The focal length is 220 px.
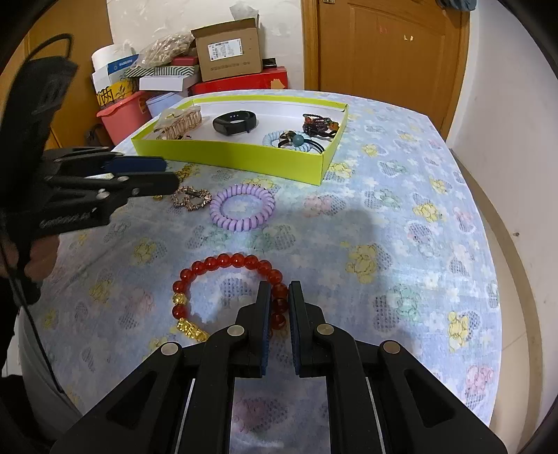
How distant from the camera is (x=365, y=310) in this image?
117mm

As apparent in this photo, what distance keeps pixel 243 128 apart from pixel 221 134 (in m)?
0.034

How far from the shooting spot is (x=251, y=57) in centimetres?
61.3

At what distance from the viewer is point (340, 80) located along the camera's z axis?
77.6 centimetres

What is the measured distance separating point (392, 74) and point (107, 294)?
1215mm

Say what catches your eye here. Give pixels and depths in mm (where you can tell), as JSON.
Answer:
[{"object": "red bead bracelet", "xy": [223, 262]}, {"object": "worktop", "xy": [400, 209], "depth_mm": 164}]

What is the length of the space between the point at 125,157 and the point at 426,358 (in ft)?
0.880

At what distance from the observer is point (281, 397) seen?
9.0cm

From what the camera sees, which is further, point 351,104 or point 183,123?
point 351,104

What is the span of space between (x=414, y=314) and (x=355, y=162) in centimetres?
16.1

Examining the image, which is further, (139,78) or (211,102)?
(139,78)

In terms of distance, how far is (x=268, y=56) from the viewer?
718mm

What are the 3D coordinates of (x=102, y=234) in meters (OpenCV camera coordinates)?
(-0.186, 0.000, 0.171)

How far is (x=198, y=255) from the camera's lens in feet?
0.492

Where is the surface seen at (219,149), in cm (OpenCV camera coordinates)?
(-5.7, -8.4, 19.5)

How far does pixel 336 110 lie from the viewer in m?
0.249

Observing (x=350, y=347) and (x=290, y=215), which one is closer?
(x=350, y=347)

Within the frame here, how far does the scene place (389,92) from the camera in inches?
31.01
